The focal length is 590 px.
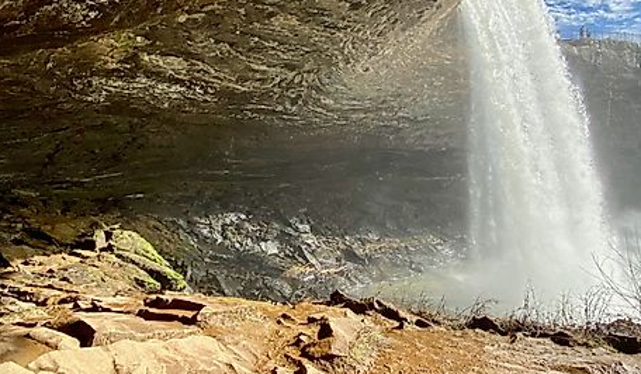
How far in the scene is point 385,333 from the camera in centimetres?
462

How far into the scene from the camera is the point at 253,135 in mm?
10735

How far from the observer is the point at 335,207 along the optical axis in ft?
50.4

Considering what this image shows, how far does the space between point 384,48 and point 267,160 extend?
4.96 m

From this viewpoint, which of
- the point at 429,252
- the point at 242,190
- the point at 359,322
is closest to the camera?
the point at 359,322

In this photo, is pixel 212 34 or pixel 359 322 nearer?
pixel 359 322

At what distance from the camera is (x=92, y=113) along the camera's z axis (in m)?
7.96

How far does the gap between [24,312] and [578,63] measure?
65.8ft

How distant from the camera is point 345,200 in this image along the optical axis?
15748 millimetres

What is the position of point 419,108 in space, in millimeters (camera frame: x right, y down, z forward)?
(2137, -1681, 12532)

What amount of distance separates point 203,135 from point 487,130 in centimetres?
764

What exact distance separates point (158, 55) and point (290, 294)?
21.7 feet

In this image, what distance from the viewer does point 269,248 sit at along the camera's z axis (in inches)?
524

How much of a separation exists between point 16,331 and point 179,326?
39.6 inches

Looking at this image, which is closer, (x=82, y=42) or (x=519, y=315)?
(x=82, y=42)

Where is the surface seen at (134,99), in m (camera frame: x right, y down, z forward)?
(-2.43, -1.16, 7.77)

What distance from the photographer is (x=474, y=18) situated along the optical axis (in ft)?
34.6

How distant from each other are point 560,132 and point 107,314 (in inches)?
590

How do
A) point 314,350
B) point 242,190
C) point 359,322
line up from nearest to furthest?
point 314,350 < point 359,322 < point 242,190

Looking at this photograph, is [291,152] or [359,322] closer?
[359,322]

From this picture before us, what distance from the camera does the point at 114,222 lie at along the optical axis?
10679 mm

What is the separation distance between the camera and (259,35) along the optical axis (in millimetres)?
6504

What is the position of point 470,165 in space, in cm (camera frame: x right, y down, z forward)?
(417, -61, 1621)
